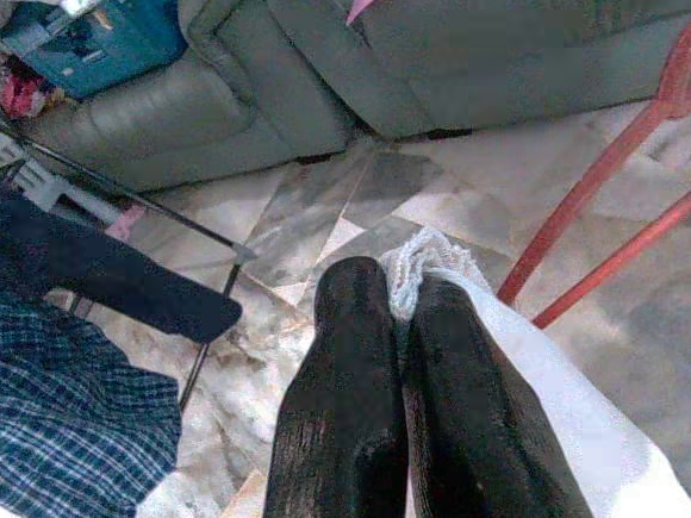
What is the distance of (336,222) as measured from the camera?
120.8cm

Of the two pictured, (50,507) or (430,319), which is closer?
(430,319)

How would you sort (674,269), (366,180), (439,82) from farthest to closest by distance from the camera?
(366,180) > (439,82) > (674,269)

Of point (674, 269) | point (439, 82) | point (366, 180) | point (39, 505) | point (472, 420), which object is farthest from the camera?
point (366, 180)

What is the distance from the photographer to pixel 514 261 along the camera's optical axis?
0.886 meters

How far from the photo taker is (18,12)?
48.13 inches

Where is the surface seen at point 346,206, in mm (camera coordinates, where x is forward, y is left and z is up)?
(1218, -3, 133)

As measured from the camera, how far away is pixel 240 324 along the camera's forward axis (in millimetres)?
1202

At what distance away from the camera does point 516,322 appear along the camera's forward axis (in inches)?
4.31

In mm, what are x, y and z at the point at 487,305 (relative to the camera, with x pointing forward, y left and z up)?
(103, -31, -10)

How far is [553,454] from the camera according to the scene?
0.058m

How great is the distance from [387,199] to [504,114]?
0.323 meters

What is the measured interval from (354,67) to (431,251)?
997mm

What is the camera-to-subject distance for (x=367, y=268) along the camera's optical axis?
0.088 metres

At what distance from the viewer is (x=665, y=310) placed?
723mm

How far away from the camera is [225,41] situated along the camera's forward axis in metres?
1.054

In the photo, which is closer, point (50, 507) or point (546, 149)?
point (50, 507)

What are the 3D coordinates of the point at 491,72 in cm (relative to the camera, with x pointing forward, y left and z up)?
(88.9, -27.4, 35.0)

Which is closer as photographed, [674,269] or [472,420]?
[472,420]

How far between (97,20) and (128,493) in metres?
1.080

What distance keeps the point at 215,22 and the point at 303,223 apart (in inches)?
20.09

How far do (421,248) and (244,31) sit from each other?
3.494 feet

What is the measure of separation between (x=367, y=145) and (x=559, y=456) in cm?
129.0
